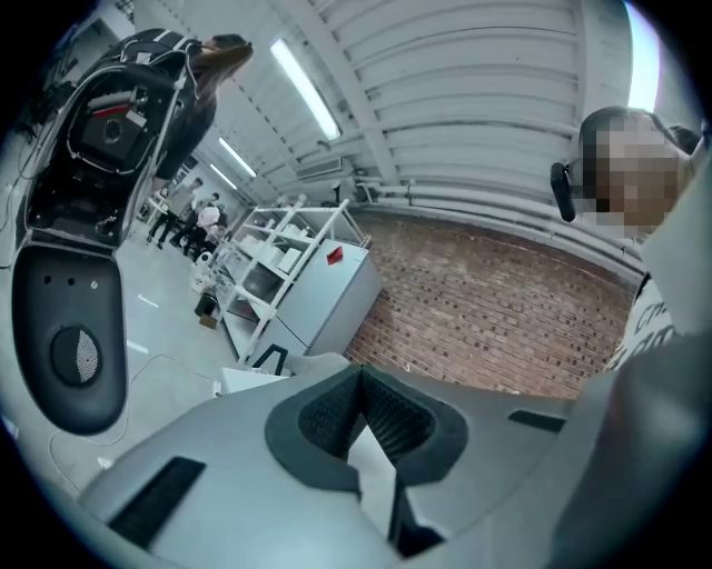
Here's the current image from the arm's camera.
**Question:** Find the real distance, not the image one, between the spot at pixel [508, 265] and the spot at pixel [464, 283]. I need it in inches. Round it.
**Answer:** 20

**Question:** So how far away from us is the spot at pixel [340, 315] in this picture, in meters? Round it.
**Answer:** 1.31

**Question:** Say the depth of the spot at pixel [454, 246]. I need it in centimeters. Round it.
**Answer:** 167

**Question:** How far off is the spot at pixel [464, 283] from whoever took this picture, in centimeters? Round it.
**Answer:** 145

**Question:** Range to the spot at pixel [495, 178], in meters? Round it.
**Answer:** 1.33

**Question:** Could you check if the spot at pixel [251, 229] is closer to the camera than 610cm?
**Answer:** yes

